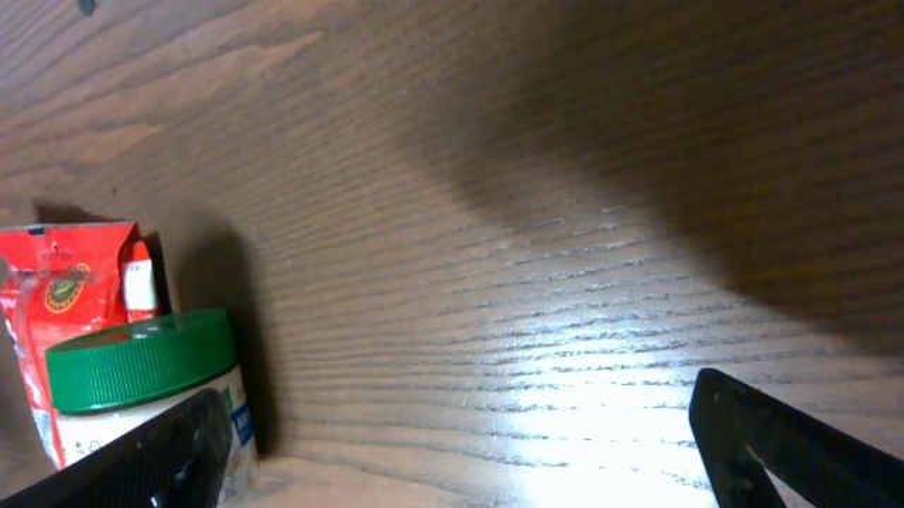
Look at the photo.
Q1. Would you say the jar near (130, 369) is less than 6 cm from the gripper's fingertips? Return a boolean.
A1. false

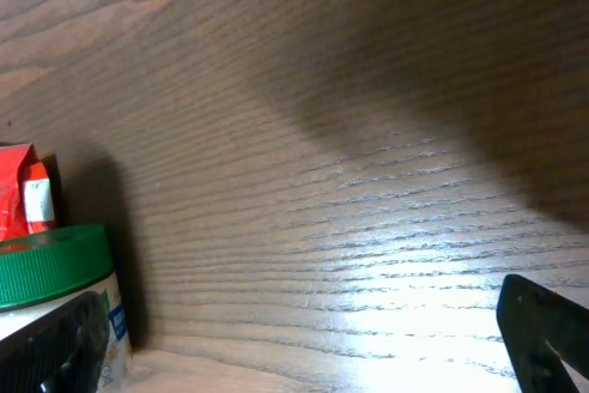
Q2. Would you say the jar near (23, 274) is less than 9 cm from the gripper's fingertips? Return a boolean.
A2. false

